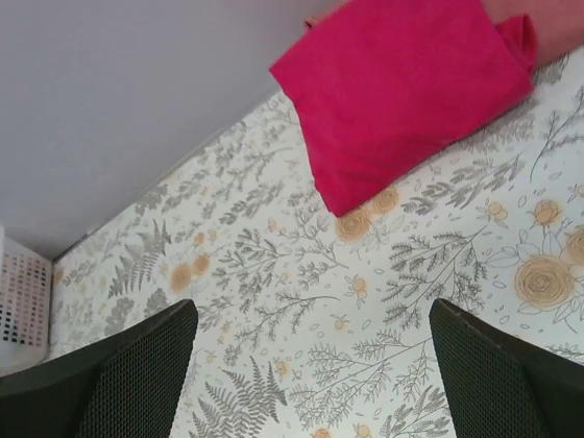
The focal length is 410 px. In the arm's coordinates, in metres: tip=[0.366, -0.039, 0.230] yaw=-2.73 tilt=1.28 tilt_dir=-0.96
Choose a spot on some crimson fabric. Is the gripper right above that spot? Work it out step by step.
Crimson fabric: at (391, 80)
Spot straight below the gripper: (470, 359)
Offset right in the picture: about -0.025 m
Offset up in the picture: about 0.242 m
Picture right, in the arm's axes = (cos(yaw), sin(yaw)) = (cos(-2.73), sin(-2.73)) = (-0.916, -0.400)
Picture up, in the arm's axes = (-sin(yaw), cos(yaw)) = (0.400, -0.916)
Move = offset right * picture right + offset up * picture up = -0.025 * (-0.916, -0.400) + 0.242 * (0.400, -0.916) = (0.120, -0.212) m
Goal = tip + move = (0.366, -0.039) + (0.120, -0.212) = (0.486, -0.251) m
Distance to move = sqrt(0.120^2 + (-0.212)^2) = 0.244 m
Lined up (within 0.02 m)? 0.244 >= 0.02, so no
